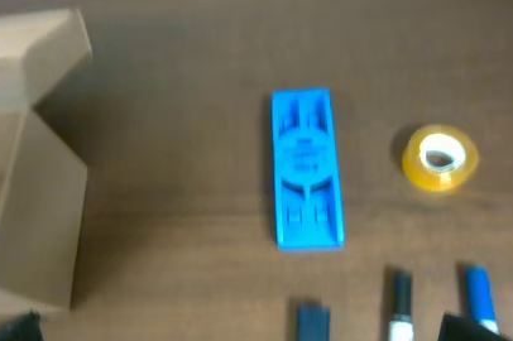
Input: Which sideways direction is away from the blue plastic case at pixel (308,210) for the gripper, left or right?
Options: left | right
Output: left
Input: Based on the image, should the gripper go right or left to steer clear of the yellow tape roll at pixel (441,155)?
Options: left | right
Output: left
